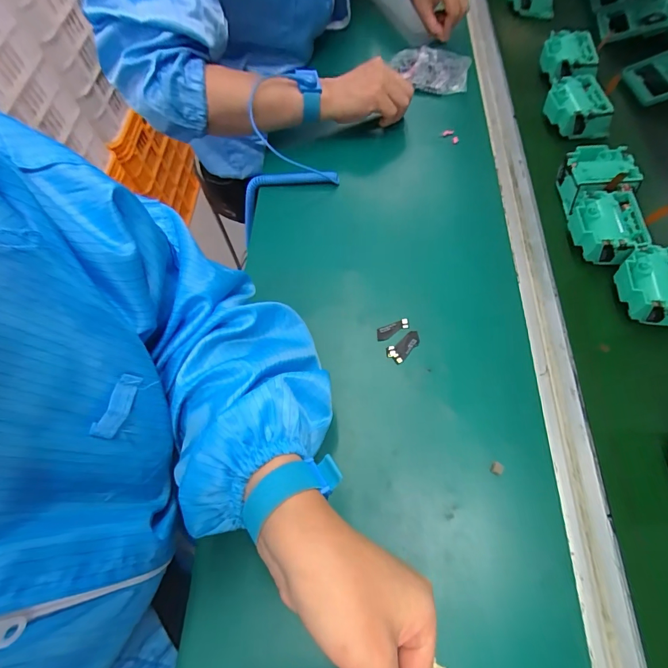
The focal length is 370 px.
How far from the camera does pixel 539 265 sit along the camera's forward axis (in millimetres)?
415

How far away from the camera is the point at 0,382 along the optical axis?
18.2 cm

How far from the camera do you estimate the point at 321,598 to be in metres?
0.18

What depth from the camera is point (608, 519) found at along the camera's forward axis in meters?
0.29

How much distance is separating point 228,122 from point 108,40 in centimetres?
12.5

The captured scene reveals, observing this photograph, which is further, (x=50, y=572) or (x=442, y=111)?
(x=442, y=111)

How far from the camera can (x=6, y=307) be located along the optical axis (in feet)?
0.59

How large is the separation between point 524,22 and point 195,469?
0.90 meters

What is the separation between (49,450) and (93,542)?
52 millimetres

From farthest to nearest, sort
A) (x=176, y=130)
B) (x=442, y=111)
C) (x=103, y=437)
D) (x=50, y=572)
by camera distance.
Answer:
(x=442, y=111), (x=176, y=130), (x=103, y=437), (x=50, y=572)

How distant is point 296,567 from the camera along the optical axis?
0.627 ft

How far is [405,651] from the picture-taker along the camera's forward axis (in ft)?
0.65

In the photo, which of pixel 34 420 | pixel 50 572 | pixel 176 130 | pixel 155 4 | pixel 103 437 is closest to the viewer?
pixel 50 572

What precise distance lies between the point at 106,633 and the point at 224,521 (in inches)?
3.13

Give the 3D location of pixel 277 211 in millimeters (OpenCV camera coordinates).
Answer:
(-73, -162, 519)

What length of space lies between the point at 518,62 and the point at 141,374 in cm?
75.8

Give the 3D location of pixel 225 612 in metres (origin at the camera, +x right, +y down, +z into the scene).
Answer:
(-0.096, 0.251, 0.329)

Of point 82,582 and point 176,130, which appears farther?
point 176,130

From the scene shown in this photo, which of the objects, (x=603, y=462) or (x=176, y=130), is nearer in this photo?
(x=603, y=462)

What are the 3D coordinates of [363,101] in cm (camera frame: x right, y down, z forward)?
(3.8, -28.2, 47.5)

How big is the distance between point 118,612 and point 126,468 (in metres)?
0.08

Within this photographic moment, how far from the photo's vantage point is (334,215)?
0.52 metres

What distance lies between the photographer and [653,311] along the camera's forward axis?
34.7 cm
